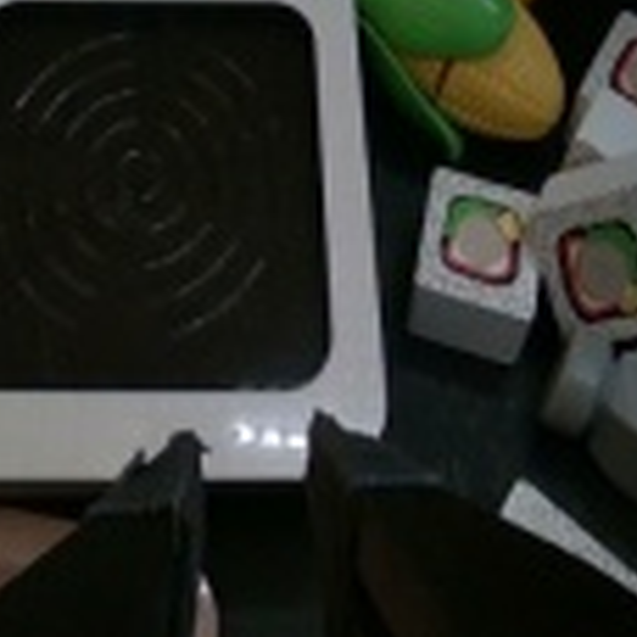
Operator: What depth does the camera see point <58, 103> at in inches? Roughly is fine. Write numbers in words.
Robot: Eleven inches
Operator: Length of the straight line joining point <466, 338> and point <349, 187> in inches? Roughly is fine. Write numbers in words.
Robot: Two inches
Operator: What depth does the camera see point <298, 203> at in inches? Roughly is fine. Write numbers in words.
Robot: Eleven inches
Operator: Give me the depth of point <203, 416>. (in inches) Roughly is fine. Write numbers in words.
Robot: Ten inches
